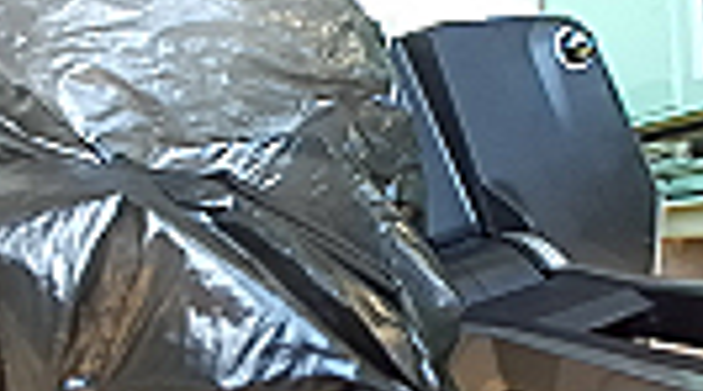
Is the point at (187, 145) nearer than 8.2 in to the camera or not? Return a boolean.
True
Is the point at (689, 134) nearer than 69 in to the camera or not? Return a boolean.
True
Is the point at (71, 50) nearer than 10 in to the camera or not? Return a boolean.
True
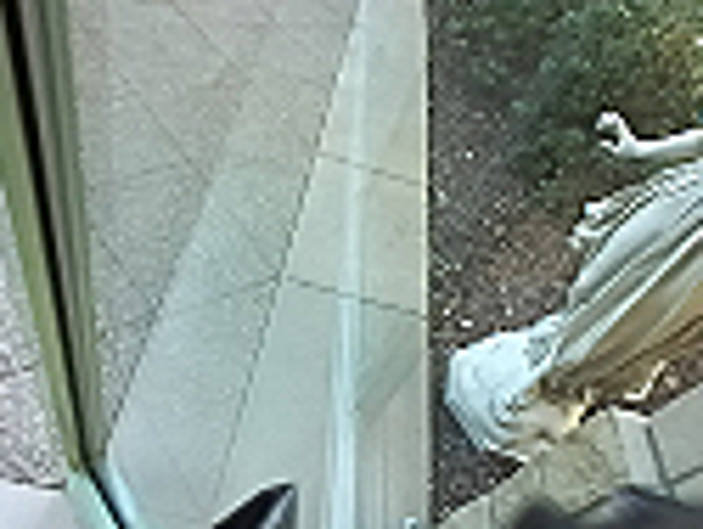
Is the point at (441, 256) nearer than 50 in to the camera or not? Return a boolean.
False
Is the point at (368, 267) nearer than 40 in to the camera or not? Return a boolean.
False
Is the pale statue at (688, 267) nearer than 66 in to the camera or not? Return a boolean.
True
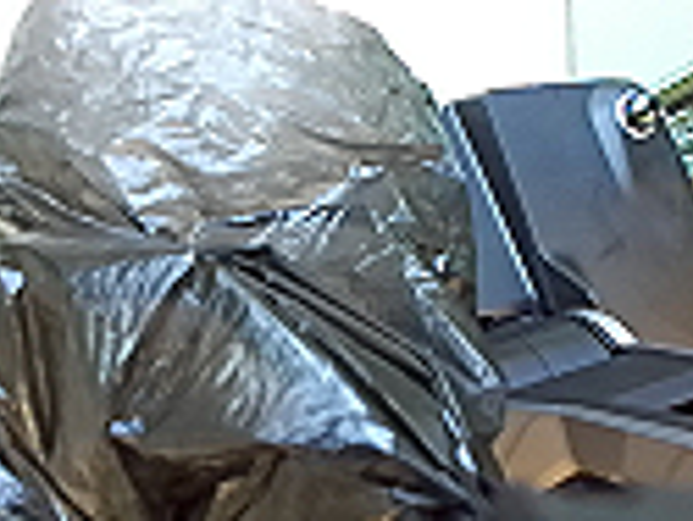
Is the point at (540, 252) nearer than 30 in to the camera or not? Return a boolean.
True
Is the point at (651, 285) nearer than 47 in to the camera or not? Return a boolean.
True
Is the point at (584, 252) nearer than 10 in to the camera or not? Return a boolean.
False
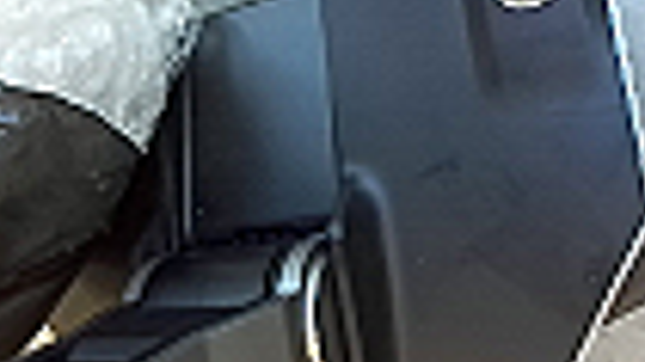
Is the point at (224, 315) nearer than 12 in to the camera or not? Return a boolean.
False
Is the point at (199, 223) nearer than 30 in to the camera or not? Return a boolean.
True
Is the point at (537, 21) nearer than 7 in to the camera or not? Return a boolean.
False
